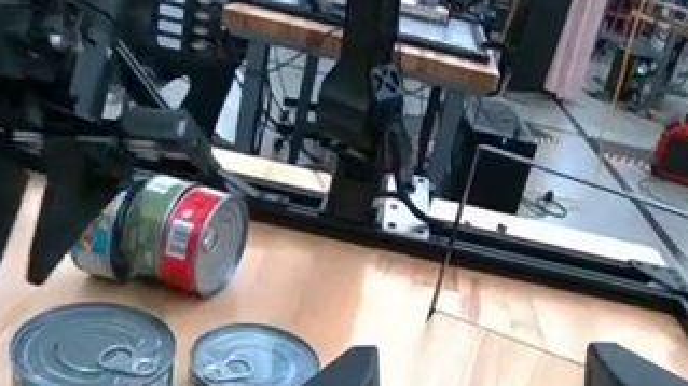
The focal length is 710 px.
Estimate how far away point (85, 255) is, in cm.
56.9
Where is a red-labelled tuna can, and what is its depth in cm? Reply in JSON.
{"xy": [205, 227], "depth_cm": 56.3}
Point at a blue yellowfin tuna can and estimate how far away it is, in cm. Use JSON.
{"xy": [91, 348], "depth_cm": 39.8}
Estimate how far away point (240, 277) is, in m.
0.66
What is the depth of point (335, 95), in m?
0.67
